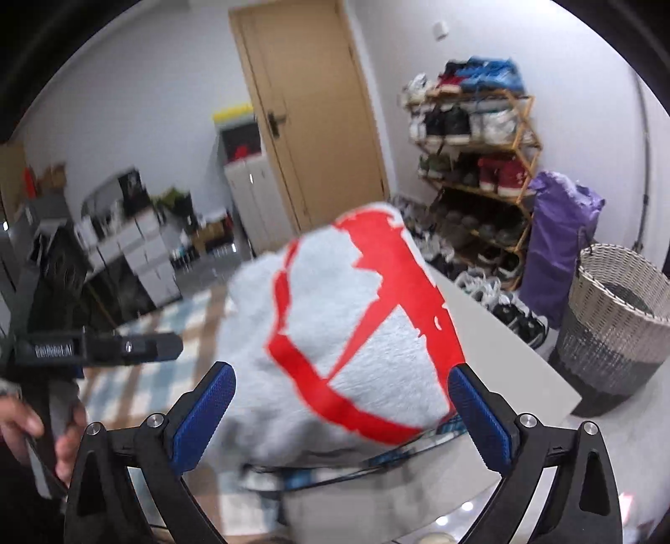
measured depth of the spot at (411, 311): 16.8 centimeters.
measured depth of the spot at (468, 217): 103.2 centimeters.
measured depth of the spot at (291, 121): 158.5 centimeters.
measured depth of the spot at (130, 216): 118.7 centimeters.
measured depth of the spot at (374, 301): 16.9 centimeters.
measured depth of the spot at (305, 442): 14.6 centimeters.
